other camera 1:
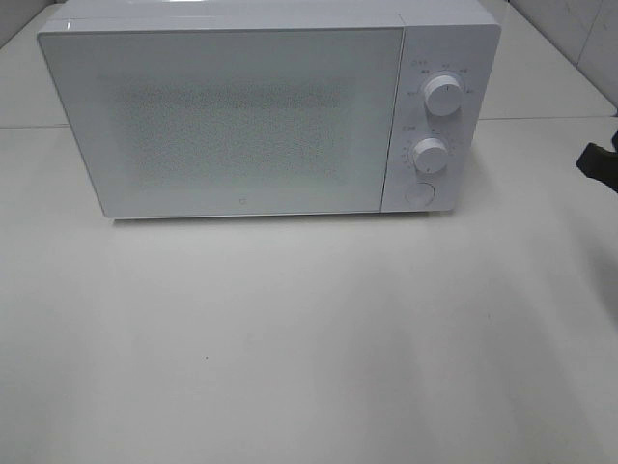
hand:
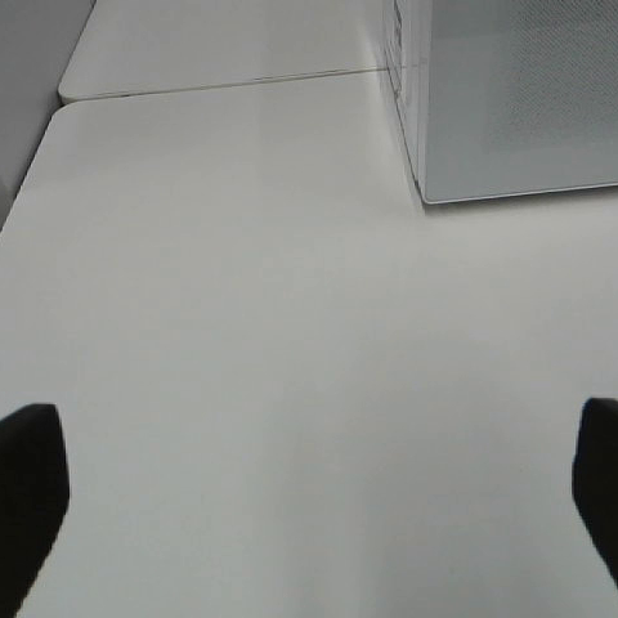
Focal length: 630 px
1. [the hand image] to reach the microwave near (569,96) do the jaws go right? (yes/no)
yes
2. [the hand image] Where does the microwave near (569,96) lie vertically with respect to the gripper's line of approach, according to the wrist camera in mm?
34 mm up
